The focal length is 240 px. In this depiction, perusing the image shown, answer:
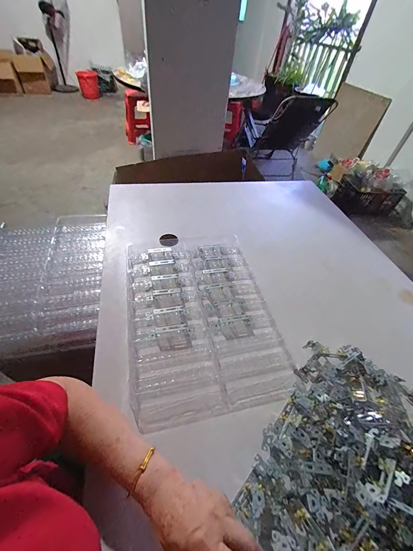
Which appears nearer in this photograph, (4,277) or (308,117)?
(4,277)

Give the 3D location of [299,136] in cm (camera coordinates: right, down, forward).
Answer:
(91.0, -136.2, 236.4)

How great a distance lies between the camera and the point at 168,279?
2.120ft

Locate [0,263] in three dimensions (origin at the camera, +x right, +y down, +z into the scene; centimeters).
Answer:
(-63.4, -3.8, 74.4)

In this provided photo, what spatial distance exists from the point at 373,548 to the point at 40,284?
85.0cm

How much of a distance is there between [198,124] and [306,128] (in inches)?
42.98

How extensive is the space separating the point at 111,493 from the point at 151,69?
2.095m

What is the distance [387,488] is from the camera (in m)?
0.350

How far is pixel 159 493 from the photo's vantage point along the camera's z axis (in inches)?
11.87

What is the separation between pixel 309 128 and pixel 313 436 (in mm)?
2584

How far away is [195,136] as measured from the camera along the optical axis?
1.958m

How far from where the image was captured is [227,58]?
5.261 ft

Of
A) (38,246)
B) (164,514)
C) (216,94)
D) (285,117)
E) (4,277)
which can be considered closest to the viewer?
(164,514)

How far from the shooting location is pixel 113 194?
95.4 centimetres

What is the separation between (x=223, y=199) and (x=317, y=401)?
791 millimetres

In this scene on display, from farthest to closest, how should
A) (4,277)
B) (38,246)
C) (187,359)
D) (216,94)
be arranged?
(216,94), (38,246), (4,277), (187,359)

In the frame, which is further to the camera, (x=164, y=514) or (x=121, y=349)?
(x=121, y=349)

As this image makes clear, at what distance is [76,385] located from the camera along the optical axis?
401 mm

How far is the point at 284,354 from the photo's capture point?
0.536 m

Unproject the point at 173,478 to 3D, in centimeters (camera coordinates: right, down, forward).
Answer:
(-4.3, 27.0, 32.0)

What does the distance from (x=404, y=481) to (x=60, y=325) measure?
758 millimetres

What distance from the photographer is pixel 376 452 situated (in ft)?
1.267

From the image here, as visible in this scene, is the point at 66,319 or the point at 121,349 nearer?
the point at 121,349
